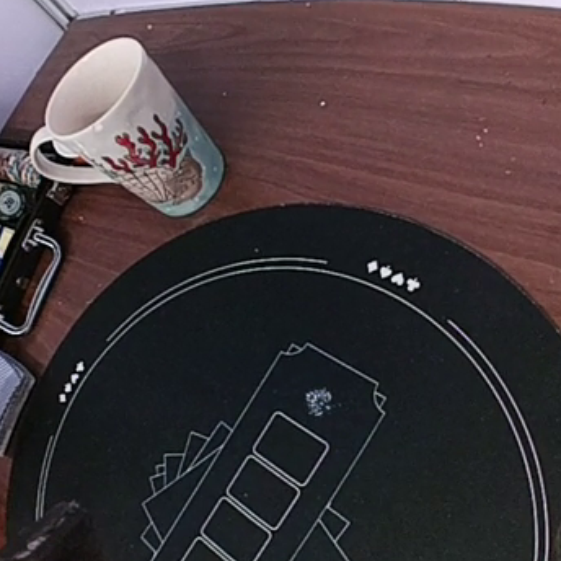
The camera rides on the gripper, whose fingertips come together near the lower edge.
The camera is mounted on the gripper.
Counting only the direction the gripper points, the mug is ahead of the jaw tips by 29 centimetres.
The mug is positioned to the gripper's left.
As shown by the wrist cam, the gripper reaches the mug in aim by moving up.
